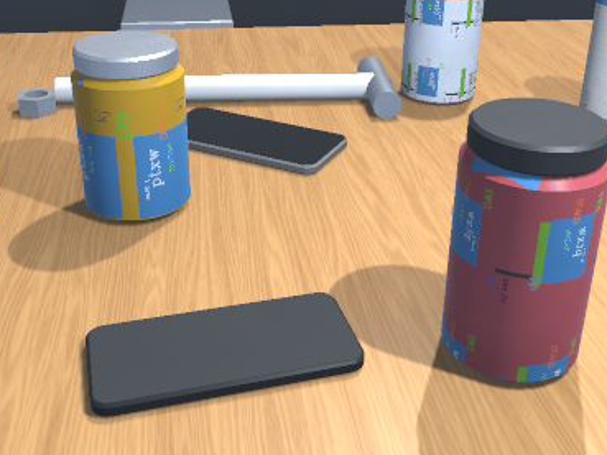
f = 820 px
* **the phone near x=262, y=140 depth:** 68.7 cm.
* **dist the jar near x=525, y=237 to the hammer near x=287, y=87:** 43.7 cm.
* **far object the hammer near x=287, y=87 vs the jar near x=525, y=237:** The hammer.
* **farther of pixel x=520, y=117 and pixel x=234, y=327:** Pixel x=234, y=327.
* **pixel x=300, y=53 rearward offset from pixel x=583, y=133:** 55.5 cm.
* **sensor-to-pixel x=92, y=347 distance:** 44.1 cm.
* **pixel x=315, y=312 z-depth:** 46.9 cm.
